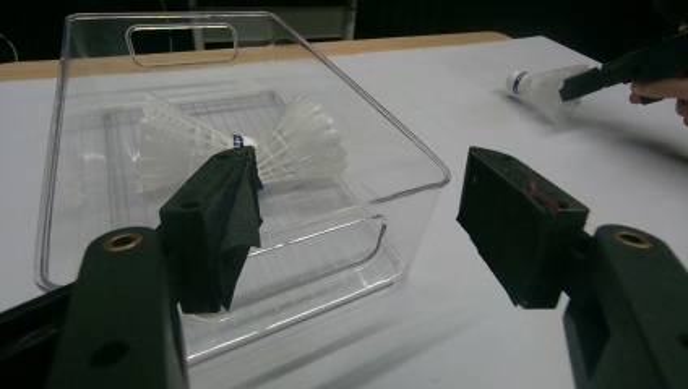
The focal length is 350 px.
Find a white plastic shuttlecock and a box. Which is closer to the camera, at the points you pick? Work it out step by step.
White plastic shuttlecock: pixel (536, 88), depth ~ 39.2 cm
Box: pixel (344, 222), depth ~ 14.3 cm
Comparison: 14.3 < 39.2
Answer: box
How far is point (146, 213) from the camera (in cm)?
22.4
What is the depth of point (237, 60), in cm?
34.1
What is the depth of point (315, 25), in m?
1.714
